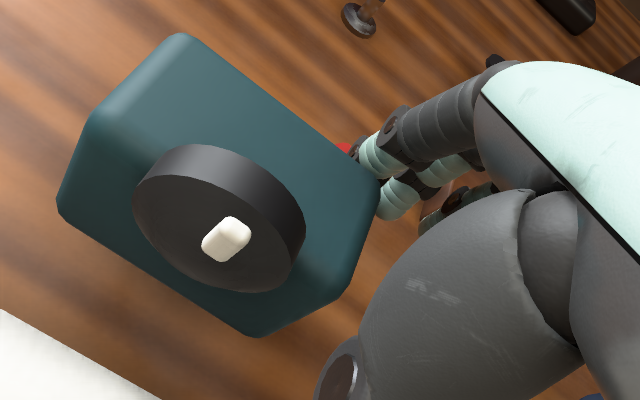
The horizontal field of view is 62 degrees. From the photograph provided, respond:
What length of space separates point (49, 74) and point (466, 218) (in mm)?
210

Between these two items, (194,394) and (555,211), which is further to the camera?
(194,394)

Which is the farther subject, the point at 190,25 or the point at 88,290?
the point at 190,25

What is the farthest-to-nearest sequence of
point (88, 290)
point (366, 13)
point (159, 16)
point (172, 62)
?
point (366, 13) > point (159, 16) > point (88, 290) > point (172, 62)

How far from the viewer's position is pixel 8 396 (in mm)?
122

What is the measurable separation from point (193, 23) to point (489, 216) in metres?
0.249

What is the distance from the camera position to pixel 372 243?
0.947ft

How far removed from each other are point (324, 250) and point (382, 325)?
65 mm

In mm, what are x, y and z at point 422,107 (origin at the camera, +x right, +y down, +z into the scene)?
(29, -26, 150)

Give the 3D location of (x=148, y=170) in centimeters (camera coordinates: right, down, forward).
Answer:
(-4.4, -0.8, 13.7)

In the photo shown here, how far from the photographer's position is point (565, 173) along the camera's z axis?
0.251ft

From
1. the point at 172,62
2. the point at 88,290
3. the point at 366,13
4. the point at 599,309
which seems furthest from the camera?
the point at 366,13

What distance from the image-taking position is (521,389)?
0.078 meters

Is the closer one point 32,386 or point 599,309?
point 599,309

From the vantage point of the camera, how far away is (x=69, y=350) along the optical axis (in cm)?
14.1

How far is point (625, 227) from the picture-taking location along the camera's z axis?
0.062 m

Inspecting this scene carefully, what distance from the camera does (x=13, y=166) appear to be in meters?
0.204

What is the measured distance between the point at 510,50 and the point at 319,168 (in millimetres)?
390

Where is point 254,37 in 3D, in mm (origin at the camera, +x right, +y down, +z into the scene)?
(-38, -94, 309)

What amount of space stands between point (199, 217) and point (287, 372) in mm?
129

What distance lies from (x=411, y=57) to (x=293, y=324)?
23.4 cm

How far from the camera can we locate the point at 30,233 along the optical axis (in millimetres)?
197

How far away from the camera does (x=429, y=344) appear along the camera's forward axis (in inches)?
3.14
